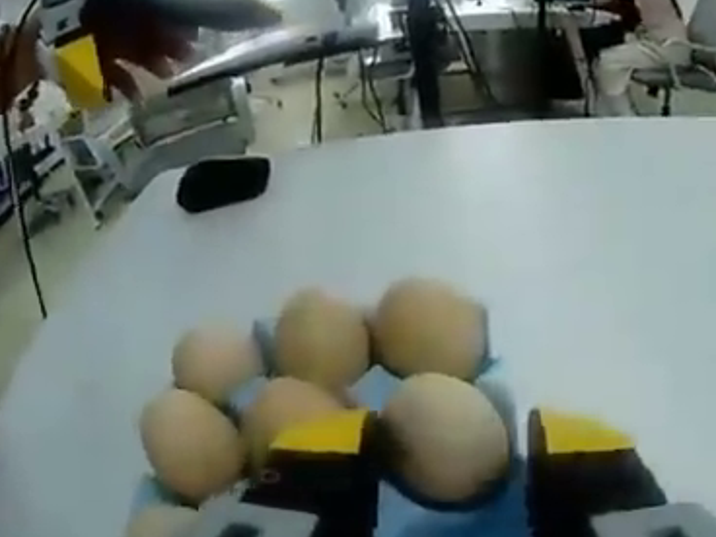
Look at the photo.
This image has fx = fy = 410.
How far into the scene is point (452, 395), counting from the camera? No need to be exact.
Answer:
About 5 inches.
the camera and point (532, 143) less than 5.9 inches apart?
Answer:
No.
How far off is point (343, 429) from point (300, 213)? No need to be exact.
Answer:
About 10 inches.
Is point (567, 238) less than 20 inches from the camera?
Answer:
Yes.
